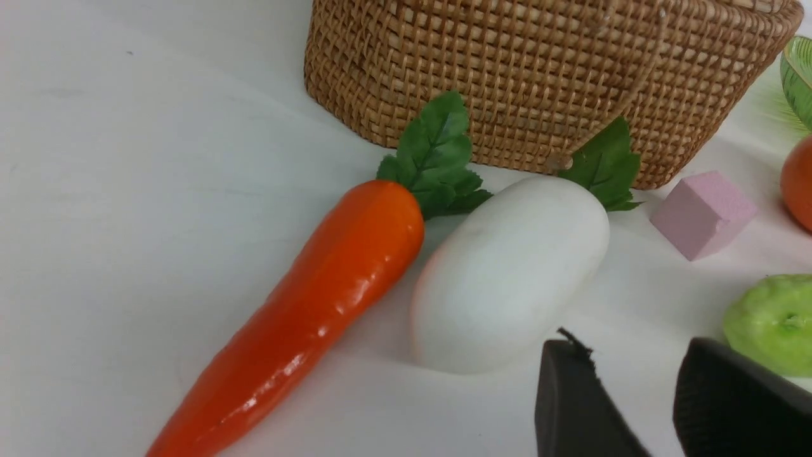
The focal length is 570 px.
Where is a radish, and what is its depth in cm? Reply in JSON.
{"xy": [508, 273], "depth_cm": 21.6}
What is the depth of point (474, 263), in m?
0.22
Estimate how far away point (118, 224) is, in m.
0.23
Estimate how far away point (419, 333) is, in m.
0.21
